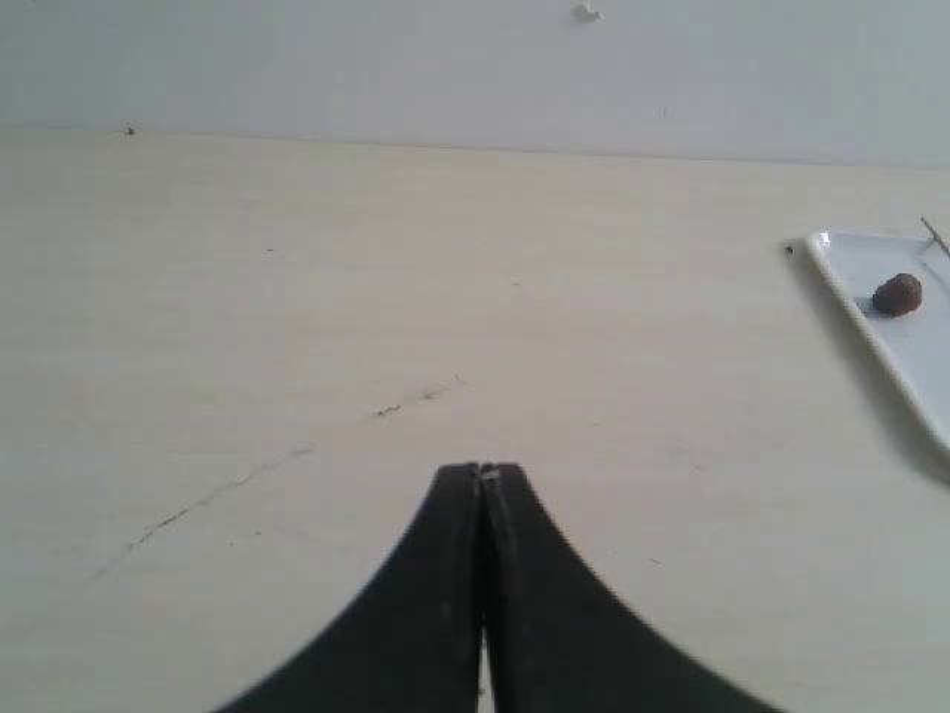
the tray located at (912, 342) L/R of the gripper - right
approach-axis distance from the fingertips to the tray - 32.8 cm
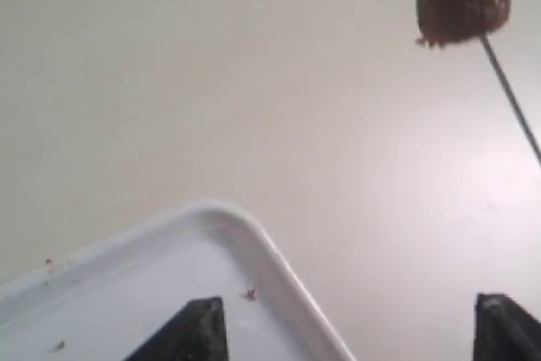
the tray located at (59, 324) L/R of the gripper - left
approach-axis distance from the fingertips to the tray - 10.7 cm
